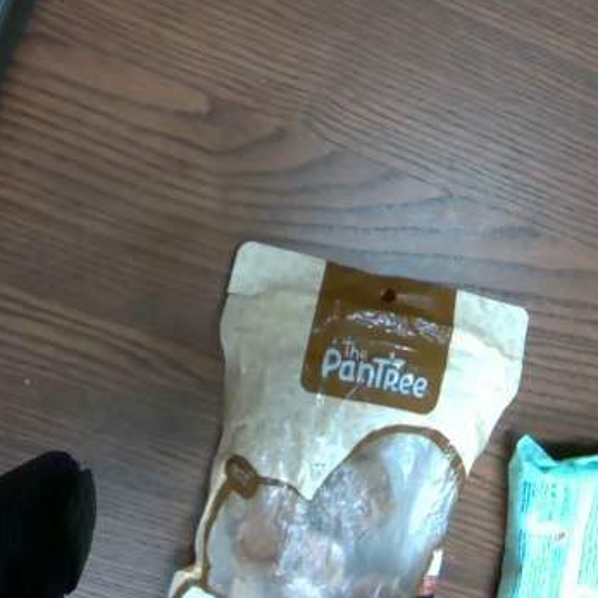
Were this image turned on its side counterclockwise, would the packet at (x=578, y=497) be shown above or below the Pantree pouch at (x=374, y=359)?
Answer:
above
To crop this photo so the packet at (x=578, y=497) is cut out but the Pantree pouch stays in, which side should be trimmed: right or left?
Answer:
right
If someone viewed this photo upside down, would the packet at (x=578, y=497) look lower than the Pantree pouch to them?
Answer:
no
